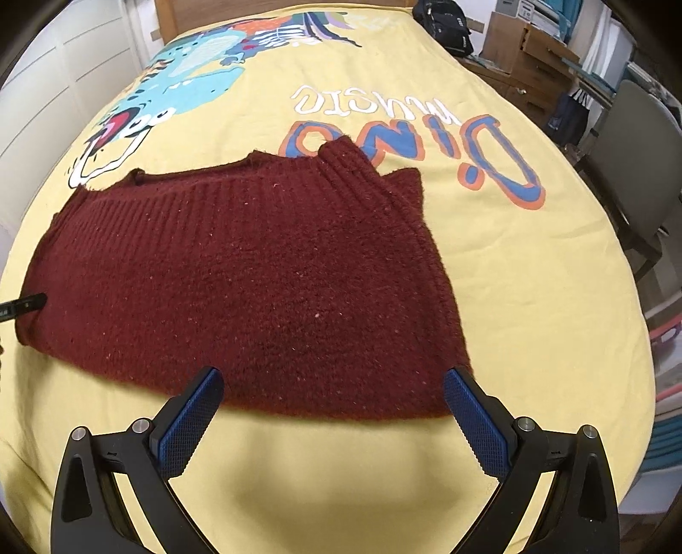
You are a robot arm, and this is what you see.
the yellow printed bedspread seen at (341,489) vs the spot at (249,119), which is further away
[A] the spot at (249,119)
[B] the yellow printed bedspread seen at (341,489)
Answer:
A
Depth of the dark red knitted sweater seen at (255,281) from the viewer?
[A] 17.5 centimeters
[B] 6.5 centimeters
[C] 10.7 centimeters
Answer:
A
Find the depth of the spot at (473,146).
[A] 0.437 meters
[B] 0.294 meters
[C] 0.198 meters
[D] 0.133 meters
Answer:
B
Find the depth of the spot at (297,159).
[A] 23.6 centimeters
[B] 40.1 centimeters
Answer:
A
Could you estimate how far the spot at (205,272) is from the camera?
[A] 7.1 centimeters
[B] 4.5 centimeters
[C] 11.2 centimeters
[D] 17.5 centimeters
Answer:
D
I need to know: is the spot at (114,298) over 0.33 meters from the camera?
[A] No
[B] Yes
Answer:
A
